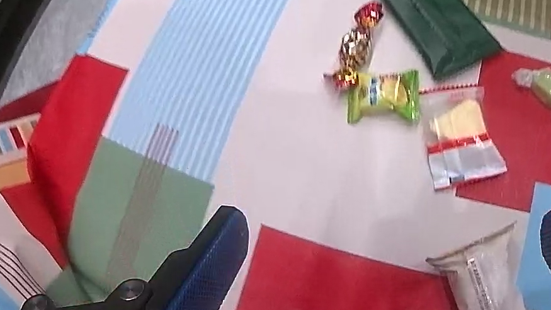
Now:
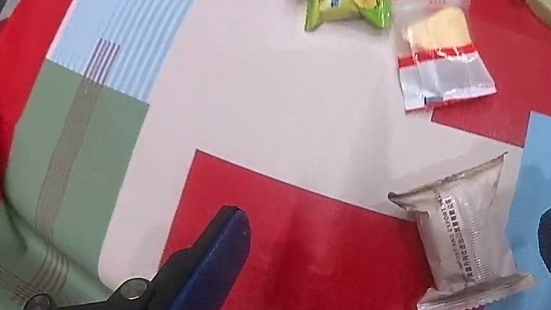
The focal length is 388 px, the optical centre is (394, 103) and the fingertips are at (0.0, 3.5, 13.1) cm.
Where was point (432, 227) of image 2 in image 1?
[460, 281]
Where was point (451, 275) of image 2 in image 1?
out of view
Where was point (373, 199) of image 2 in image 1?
[413, 261]
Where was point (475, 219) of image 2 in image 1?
[493, 274]
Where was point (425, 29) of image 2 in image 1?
[448, 121]
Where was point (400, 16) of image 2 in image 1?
[427, 109]
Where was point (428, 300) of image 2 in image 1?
out of view
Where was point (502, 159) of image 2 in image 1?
[512, 226]
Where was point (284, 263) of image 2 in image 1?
out of view
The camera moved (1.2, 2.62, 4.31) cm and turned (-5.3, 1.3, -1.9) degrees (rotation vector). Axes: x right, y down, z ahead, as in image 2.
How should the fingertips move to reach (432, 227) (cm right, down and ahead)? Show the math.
Same point in image 1: (460, 281)
Lens distortion: too large to triangulate
Estimated depth ~ 14.3 cm
Right of the camera ~ 1.5 cm
Down from the camera ~ 4.7 cm
From the fingertips = (right, down, depth) - fingertips = (1.5, 4.7, 14.3) - (0.0, 3.5, 13.1) = (1.5, 1.2, 1.2) cm
Would the fingertips close on that exact spot? maybe
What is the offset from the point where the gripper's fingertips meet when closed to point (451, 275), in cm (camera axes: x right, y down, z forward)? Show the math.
Same point in image 1: out of view, so can't triangulate
Estimated depth ~ 13.7 cm
Right of the camera ~ 2.2 cm
Down from the camera ~ 6.6 cm
From the fingertips = (right, down, depth) - fingertips = (2.2, 6.6, 13.7) - (0.0, 3.5, 13.1) = (2.2, 3.1, 0.6) cm
Would the fingertips close on that exact spot? no
